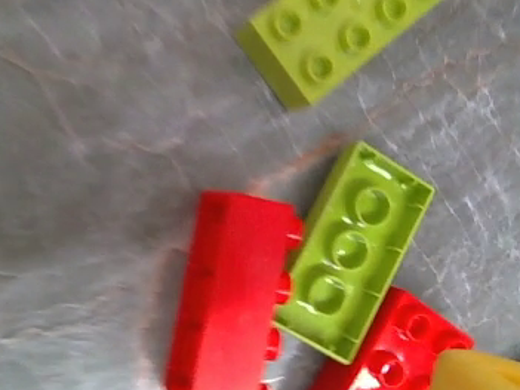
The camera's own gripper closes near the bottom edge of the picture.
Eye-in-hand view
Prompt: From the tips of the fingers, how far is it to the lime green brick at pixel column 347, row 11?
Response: 126 mm.

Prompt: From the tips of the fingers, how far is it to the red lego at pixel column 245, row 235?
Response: 66 mm.

